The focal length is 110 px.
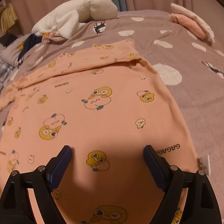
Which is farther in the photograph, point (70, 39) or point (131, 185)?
point (70, 39)

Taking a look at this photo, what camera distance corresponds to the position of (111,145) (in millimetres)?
109

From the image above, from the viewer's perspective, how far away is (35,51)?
1.221 ft

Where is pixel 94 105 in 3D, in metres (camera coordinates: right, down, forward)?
(-0.023, -0.008, 0.145)

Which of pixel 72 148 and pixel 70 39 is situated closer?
pixel 72 148

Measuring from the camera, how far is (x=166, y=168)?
0.220ft

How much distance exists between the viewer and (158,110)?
0.125m

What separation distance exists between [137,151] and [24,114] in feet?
0.704

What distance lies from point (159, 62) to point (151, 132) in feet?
0.535

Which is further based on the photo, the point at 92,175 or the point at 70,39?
the point at 70,39

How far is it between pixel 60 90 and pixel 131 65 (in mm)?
137

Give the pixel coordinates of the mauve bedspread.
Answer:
(203, 89)

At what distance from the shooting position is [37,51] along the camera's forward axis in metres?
0.371

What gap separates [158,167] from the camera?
0.231 ft

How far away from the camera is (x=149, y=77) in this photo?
0.158 meters

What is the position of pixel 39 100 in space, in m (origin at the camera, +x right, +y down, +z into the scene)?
(-0.138, -0.024, 0.170)

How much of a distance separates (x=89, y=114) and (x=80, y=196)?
100 millimetres

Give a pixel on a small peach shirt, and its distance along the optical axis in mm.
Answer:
(101, 110), 139 mm

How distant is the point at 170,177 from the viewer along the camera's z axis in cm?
5.9
